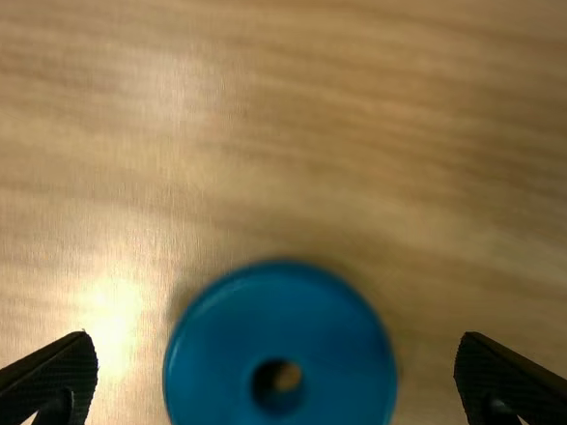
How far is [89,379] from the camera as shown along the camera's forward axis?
9.2 cm

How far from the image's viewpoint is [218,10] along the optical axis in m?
0.124

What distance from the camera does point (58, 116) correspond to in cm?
12.5

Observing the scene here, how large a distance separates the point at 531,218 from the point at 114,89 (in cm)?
14.2

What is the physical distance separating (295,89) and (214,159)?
0.114ft

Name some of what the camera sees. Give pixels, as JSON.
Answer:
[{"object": "dark blue ring", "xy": [222, 368]}]

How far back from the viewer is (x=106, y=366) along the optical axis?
0.401 ft

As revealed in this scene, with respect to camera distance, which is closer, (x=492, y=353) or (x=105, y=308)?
(x=492, y=353)

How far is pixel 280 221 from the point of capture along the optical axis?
0.122 meters

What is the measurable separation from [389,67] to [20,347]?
0.154 m

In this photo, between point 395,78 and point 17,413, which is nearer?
point 17,413

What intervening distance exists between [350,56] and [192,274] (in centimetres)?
8.8

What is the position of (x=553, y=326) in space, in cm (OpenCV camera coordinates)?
(8.5, 3.6, 11.9)

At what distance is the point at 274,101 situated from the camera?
0.403 feet

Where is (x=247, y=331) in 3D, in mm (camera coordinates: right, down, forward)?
(-10, 33, 103)

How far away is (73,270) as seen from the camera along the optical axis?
12.3cm

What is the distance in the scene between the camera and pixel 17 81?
0.125 metres
